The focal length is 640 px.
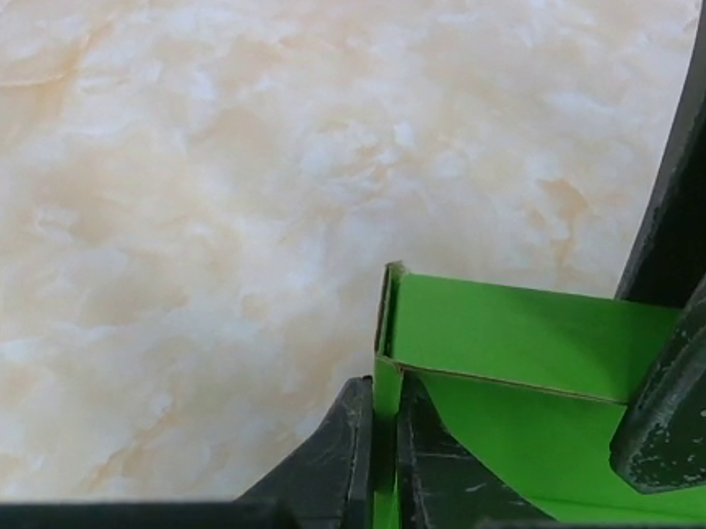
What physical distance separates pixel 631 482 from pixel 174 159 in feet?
0.62

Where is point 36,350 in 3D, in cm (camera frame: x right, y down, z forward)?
(-9.6, 2.6, 19.6)

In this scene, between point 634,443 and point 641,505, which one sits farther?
point 641,505

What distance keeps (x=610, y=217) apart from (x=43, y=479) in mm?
202

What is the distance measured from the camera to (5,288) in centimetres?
20.8

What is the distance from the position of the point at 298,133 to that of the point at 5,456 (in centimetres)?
14.7

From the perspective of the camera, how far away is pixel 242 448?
0.18 metres

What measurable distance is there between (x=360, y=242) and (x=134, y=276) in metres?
0.07

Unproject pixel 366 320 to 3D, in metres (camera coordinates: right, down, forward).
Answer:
(0.005, 0.018, 0.204)

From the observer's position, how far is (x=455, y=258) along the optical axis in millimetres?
219

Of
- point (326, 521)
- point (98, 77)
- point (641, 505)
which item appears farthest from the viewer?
point (98, 77)

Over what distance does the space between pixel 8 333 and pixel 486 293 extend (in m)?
0.15

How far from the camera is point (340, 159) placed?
24.3cm

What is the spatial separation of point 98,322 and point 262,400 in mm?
59

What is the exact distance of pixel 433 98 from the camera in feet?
0.86

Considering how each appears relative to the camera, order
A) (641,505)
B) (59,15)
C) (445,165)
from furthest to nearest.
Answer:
1. (59,15)
2. (445,165)
3. (641,505)

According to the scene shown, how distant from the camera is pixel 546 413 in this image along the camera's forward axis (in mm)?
147

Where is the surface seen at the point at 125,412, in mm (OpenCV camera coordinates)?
(-66, 43, 185)

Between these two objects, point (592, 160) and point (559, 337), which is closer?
point (559, 337)

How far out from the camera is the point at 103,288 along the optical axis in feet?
0.69

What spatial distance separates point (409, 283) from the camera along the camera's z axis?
0.12 m

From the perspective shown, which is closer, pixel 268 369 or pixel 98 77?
pixel 268 369

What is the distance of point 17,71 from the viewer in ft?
0.87
